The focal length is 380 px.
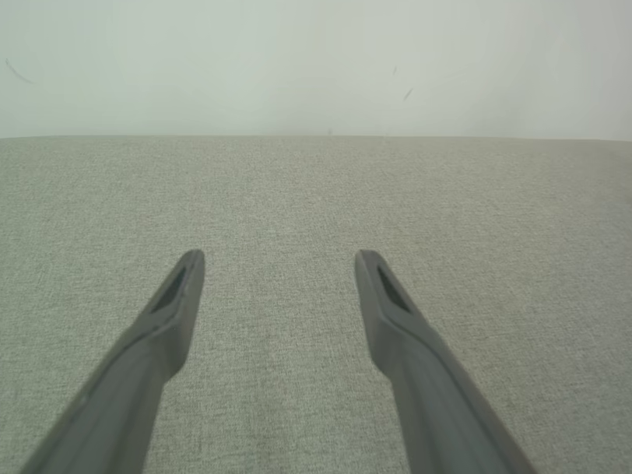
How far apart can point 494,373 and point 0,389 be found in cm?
27.4

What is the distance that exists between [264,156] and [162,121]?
0.253 metres

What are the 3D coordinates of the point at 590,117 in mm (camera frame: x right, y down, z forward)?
(496, -217, 722)

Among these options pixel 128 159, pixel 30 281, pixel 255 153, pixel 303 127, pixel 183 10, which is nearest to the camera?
pixel 30 281

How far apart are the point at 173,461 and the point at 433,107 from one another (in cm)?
61.6

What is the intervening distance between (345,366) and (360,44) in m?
0.476

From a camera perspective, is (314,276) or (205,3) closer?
(314,276)

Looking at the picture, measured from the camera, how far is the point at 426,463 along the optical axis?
0.064 m

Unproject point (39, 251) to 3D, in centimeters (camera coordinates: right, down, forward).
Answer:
(-19.5, 1.0, 24.6)

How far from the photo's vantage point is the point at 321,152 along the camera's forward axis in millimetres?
407

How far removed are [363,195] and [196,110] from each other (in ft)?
1.094

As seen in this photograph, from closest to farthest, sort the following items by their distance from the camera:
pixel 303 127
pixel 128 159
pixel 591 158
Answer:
pixel 128 159
pixel 591 158
pixel 303 127

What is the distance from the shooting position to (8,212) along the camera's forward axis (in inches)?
10.70

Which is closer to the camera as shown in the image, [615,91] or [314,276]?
[314,276]

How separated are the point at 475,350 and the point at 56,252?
11.20 inches

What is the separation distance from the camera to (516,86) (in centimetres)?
64.5

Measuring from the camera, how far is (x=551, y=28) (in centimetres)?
59.2

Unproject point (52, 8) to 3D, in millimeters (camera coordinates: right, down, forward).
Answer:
(-326, -284, 419)

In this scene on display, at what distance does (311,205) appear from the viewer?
0.321m

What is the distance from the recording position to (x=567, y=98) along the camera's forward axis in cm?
68.3

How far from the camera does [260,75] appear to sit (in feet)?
1.751

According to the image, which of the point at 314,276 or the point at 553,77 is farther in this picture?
the point at 553,77

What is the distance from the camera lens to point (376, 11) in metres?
0.516
